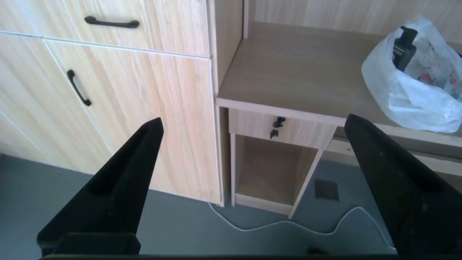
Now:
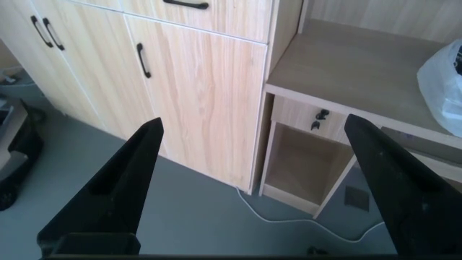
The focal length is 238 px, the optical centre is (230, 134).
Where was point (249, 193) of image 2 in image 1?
[222, 206]
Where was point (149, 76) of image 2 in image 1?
[88, 103]
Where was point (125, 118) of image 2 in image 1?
[72, 150]
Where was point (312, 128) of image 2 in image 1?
[272, 136]
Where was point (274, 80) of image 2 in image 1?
[225, 93]
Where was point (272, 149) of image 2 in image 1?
[237, 160]
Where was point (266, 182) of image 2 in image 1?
[236, 192]
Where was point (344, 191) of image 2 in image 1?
[314, 186]
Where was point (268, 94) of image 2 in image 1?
[221, 108]
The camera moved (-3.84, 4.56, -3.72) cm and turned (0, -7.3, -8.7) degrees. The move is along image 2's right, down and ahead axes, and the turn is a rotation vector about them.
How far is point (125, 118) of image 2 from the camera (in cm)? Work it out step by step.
In image 1: (72, 150)
Lens distortion: small
Corrected for the turn = (72, 150) rotated by (0, 7.3, 8.7) degrees = (112, 129)
Parallax in x = 112 - 125 = -13 px
Pixels from centre = 112 - 230 = -118 px
Depth = (focal length * move right - pixels from centre * move ahead) / parallax = (238 * (-3.84) - (-118) * (-3.72)) / (-13) = (-913.92 - 438.96) / (-13) = -1352.88 / (-13) = 104.1 cm
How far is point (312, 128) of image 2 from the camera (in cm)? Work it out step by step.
In image 1: (272, 136)
Lens distortion: small
Corrected for the turn = (272, 136) rotated by (0, 7.3, 8.7) degrees = (303, 145)
Parallax in y = 145 - 128 = 17 px
Pixels from centre = 145 - 134 = 11 px
Depth = (focal length * move down - pixels from centre * move ahead) / parallax = (238 * 4.56 - 11 * (-3.72)) / 17 = (1085.28 - (-40.92)) / 17 = 1126.2 / 17 = 66.2 cm
